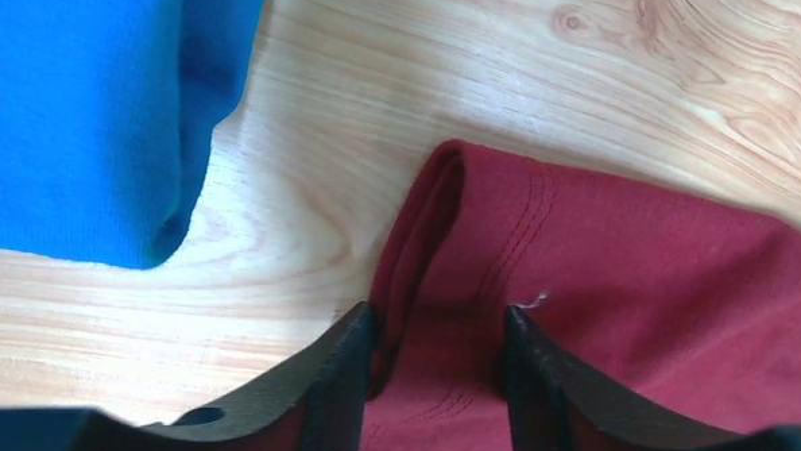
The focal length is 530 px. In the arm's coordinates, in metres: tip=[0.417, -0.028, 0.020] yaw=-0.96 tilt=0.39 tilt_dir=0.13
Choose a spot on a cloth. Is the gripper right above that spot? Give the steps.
Cloth: at (130, 15)
Going straight down, the gripper lands at: (436, 317)
Error right in the picture ≈ -0.045 m
Error up in the picture ≈ 0.084 m
Picture right, in the arm's axes = (cos(yaw), sin(yaw)) = (cos(-0.96), sin(-0.96)) = (0.574, -0.819)
Picture up, in the arm's axes = (-sin(yaw), cos(yaw)) = (0.819, 0.574)
Move = error right × picture right + error up × picture up = -0.045 × (0.574, -0.819) + 0.084 × (0.819, 0.574) = (0.043, 0.085) m
Target = tip + move = (0.417, -0.028) + (0.043, 0.085) = (0.460, 0.057) m
Length of the move = √(0.043² + 0.085²) = 0.095 m
Lined up (within 0.02 m)? 0.095 ≥ 0.02, so no
